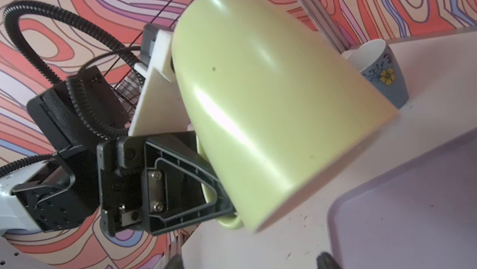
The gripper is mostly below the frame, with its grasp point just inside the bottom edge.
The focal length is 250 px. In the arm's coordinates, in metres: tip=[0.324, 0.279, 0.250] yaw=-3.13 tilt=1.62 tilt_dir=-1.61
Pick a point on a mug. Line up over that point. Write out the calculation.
Mug: pixel (271, 132)
Where the gripper would land: below the picture
Offset right in the picture ≈ 0.036 m
Offset up in the picture ≈ 0.018 m
Picture right, in the arm's axes = (cos(yaw), sin(yaw)) = (cos(-3.13), sin(-3.13)) = (-1.000, -0.012)
Picture up, in the arm's axes = (-sin(yaw), cos(yaw)) = (0.012, -1.000)
Move = offset right × picture right + offset up × picture up = 0.036 × (-1.000, -0.012) + 0.018 × (0.012, -1.000) = (-0.036, -0.018) m
Goal = tip + move = (0.324, 0.279) + (-0.036, -0.018) = (0.288, 0.261) m
Length of the move = √((-0.036)² + (-0.018)²) = 0.040 m
Lined up already (within 0.02 m)? 0.040 ≥ 0.02, so no
